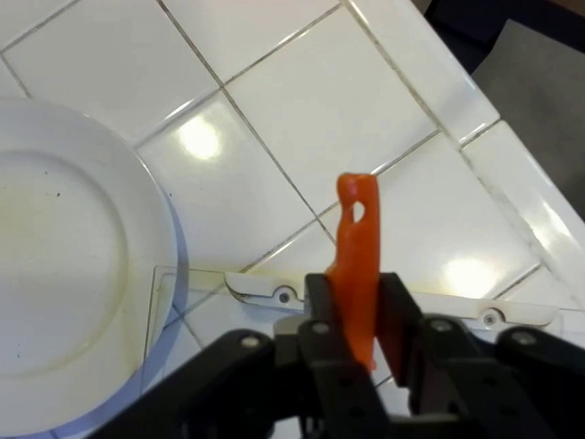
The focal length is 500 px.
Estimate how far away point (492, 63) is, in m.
1.292
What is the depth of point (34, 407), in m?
0.307
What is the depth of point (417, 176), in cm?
33.3
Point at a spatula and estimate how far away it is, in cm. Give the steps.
Pixel: (358, 237)
Edges: (327, 270), (379, 273)
Span in the image = √((379 - 327)² + (273 - 270)²) = 52 px
Physical span ≈ 1.7 cm
Distance from the camera = focal length × physical span / span in the image = 500 × 1.7 / 52 = 16.3 cm
